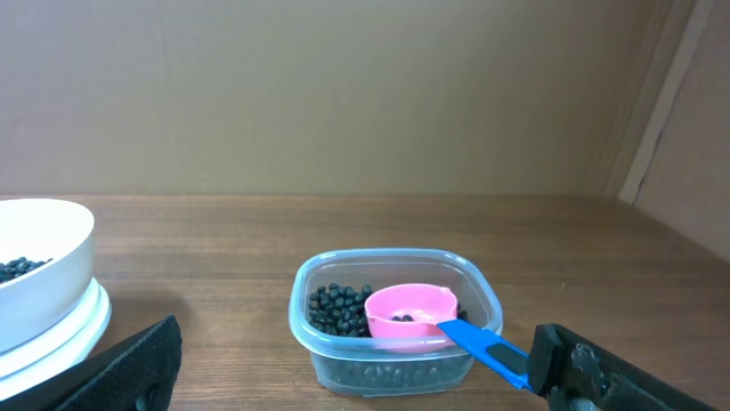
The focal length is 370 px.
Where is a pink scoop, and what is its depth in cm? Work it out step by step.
Location: (427, 301)
Edges: (365, 310), (456, 310)
Span in the image = 456 − 365 = 91 px
Actual span ≈ 7.2 cm
Depth = focal length × actual span / span in the image = 370 × 7.2 / 91 = 29.3 cm
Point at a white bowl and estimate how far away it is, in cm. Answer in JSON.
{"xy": [47, 226], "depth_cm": 34.9}
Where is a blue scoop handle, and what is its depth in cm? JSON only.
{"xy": [503, 357], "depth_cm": 21.2}
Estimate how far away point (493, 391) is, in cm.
29.9
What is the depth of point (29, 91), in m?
0.531
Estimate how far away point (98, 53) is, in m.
0.517
